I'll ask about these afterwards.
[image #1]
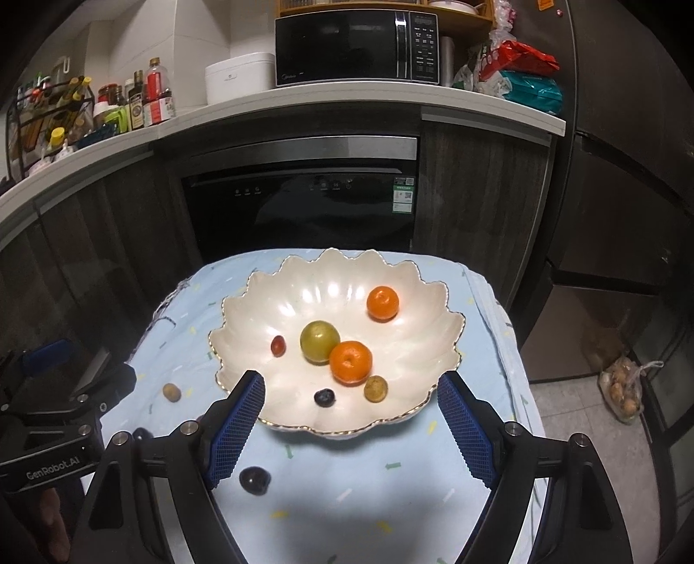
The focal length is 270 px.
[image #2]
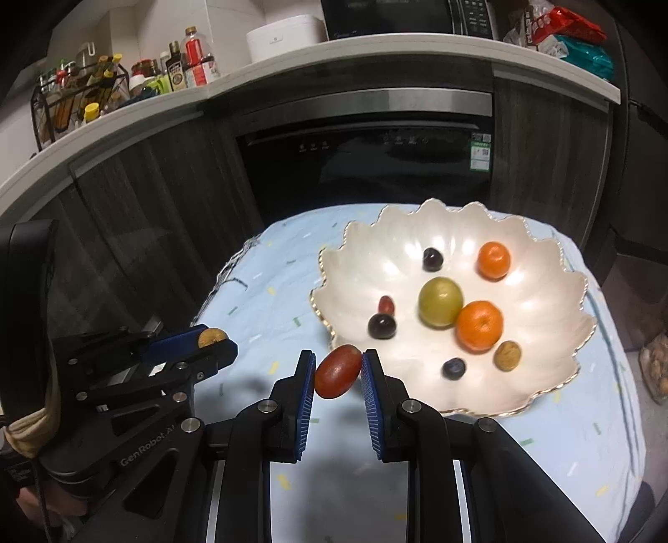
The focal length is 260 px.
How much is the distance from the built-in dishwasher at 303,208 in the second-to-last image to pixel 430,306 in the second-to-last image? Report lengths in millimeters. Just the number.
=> 396
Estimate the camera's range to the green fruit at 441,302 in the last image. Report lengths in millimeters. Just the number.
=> 226
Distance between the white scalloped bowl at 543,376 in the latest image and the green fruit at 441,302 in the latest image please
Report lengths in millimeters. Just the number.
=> 118
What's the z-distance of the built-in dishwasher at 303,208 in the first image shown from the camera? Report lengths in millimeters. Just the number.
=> 584
